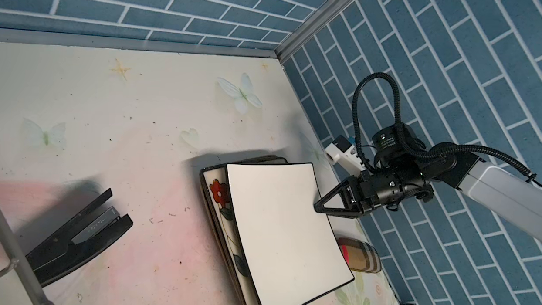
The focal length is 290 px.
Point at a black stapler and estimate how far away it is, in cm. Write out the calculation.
Pixel: (80, 238)
Opposite edges: (65, 223), (92, 258)
Apparent size = √((92 - 65)² + (258 - 223)²) = 44 px
Real size ≈ 4.1 cm
Distance = focal length · real size / apparent size = 290 · 4.1 / 44 = 27.0 cm
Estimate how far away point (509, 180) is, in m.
0.405
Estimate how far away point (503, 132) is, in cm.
58.6
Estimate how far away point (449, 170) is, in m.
0.453
